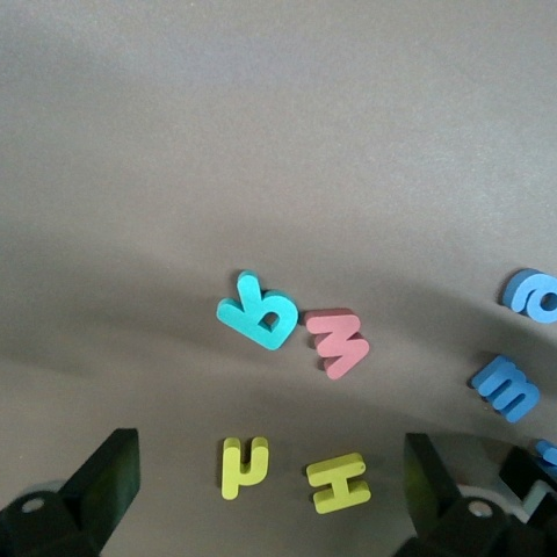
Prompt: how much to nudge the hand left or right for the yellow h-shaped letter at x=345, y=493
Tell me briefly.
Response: Roughly 0.035 metres right.

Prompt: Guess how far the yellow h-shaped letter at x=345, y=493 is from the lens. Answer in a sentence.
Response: The camera is 0.247 metres from the yellow h-shaped letter at x=345, y=493.

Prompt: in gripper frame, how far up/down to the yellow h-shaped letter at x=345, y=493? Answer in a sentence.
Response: The up/down offset of the yellow h-shaped letter at x=345, y=493 from the tool axis, in gripper coordinates, is 0.061 metres down.

